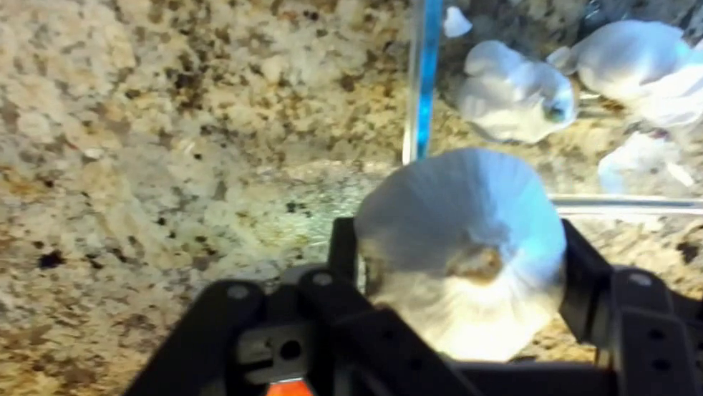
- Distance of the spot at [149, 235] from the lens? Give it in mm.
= 309
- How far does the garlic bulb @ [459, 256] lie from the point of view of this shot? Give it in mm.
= 126
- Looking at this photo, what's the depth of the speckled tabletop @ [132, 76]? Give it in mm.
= 259
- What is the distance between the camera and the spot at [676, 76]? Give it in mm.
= 221
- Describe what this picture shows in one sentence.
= A black gripper holds a whitish garlic bulb above a speckled stone surface, with more garlic in a clear-edged container at the upper right.
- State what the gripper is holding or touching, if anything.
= It is holding a garlic bulb between its fingers.
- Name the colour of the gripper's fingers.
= Black
